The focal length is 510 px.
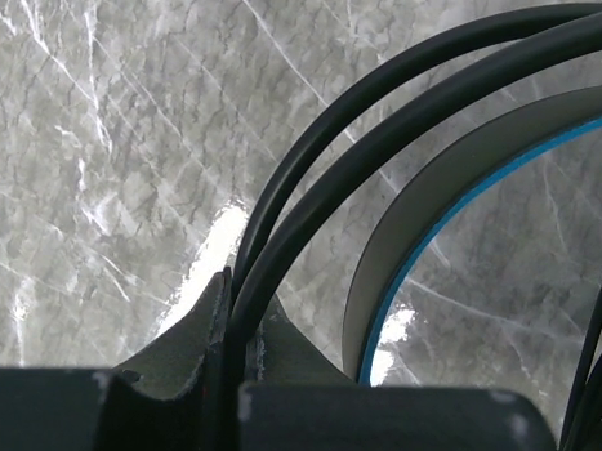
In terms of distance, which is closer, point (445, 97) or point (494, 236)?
point (445, 97)

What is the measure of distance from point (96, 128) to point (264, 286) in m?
0.230

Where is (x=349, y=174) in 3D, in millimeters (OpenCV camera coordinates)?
(9, -9, 91)

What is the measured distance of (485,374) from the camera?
0.929ft

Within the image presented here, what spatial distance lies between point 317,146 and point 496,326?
0.205 metres

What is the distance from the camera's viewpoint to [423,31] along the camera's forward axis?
0.898 feet

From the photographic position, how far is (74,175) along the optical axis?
28.7 cm

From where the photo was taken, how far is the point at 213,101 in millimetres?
281

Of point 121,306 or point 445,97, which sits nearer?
point 445,97

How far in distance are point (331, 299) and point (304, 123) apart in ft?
0.326

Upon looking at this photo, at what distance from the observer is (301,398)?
0.108ft

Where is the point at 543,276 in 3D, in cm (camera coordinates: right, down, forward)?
(13.0, 2.7, 27.9)

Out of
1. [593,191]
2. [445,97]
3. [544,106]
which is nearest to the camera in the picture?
[445,97]

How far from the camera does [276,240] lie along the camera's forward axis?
3.73 inches

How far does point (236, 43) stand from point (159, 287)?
14.6 centimetres

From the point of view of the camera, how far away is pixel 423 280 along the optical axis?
282 mm

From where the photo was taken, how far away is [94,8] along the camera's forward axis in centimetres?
28.1

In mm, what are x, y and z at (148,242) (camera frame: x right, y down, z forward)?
(-88, 10, 287)

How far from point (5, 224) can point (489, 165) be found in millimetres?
285

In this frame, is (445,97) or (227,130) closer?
(445,97)

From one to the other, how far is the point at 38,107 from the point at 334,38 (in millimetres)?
176

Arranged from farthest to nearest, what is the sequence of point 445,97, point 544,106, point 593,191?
point 593,191 > point 544,106 > point 445,97

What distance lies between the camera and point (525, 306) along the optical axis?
280 millimetres
